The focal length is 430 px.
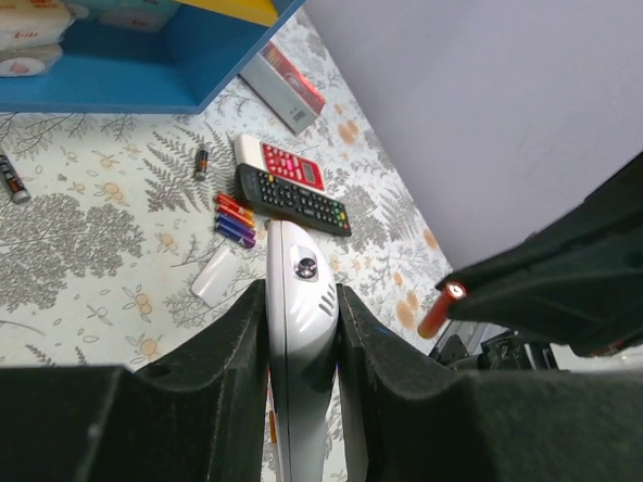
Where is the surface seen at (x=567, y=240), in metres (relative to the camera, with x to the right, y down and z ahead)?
(0.114, 0.000, 0.199)

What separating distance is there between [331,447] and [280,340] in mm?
335

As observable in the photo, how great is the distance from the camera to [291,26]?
0.72 m

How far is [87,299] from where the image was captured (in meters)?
0.29

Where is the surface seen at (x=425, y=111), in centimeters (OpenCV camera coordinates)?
(18.8, -23.6, 78.0)

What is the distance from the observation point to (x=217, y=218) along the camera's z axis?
405mm

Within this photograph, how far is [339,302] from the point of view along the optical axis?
0.398 feet

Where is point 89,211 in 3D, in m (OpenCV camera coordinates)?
(-0.176, -0.023, 0.316)

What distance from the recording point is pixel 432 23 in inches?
28.90

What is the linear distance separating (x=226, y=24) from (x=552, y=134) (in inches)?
21.46

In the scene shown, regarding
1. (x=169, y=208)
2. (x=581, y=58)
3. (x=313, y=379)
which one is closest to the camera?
(x=313, y=379)

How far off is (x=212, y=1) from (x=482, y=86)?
551 mm

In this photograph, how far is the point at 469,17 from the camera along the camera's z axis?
0.70 m

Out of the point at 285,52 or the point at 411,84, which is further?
the point at 411,84

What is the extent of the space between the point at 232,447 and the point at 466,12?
2.616 ft

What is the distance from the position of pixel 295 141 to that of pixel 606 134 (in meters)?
0.47

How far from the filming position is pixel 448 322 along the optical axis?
2.226ft

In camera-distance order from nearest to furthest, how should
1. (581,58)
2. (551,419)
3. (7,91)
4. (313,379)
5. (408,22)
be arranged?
(551,419), (313,379), (7,91), (581,58), (408,22)

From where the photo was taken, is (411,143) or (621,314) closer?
(621,314)

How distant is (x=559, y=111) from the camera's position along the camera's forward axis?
675mm

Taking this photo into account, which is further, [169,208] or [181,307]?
[169,208]

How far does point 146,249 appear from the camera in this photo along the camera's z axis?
1.112 feet

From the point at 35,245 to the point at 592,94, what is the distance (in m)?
0.74
